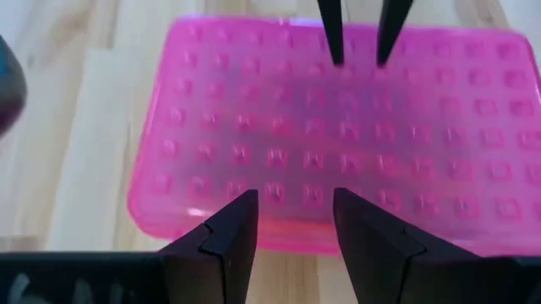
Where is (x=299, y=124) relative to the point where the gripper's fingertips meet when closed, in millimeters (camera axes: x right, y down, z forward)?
(5, -36, 43)

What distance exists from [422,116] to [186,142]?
0.436 ft

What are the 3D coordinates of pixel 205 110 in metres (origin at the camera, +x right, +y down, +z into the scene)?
(-0.038, -0.026, 0.156)

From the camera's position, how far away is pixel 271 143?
0.490 ft

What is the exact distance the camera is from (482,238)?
0.446ft

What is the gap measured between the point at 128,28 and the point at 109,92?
0.063 meters

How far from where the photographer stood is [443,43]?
17.0 cm

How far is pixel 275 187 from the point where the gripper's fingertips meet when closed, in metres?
0.034

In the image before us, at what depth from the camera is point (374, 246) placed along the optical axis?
72 mm

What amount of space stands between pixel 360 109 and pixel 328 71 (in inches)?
1.20

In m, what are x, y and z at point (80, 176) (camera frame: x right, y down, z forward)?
(-0.134, 0.015, 0.190)

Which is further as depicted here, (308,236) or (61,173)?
(61,173)

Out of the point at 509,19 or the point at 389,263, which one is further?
the point at 509,19

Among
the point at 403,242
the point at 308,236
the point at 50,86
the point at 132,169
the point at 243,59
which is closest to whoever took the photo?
the point at 403,242

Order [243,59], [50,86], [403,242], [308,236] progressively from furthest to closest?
[50,86] → [243,59] → [308,236] → [403,242]

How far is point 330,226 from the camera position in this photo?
13.6cm

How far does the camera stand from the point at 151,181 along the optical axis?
0.472 feet

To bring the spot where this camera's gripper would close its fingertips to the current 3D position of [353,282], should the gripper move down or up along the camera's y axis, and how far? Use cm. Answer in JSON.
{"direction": "down", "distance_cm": 2.2}

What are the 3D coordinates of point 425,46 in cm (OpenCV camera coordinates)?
(9.6, -6.8, 16.9)

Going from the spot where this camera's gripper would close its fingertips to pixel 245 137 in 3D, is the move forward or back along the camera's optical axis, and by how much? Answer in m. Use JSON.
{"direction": "forward", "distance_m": 0.041}

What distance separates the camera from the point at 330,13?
0.145 metres

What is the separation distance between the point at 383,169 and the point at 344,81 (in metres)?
0.056

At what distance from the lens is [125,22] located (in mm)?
234

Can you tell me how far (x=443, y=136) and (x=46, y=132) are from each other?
0.876 feet

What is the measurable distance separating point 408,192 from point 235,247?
107 mm

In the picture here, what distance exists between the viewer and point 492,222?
0.449ft

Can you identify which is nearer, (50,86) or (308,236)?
(308,236)
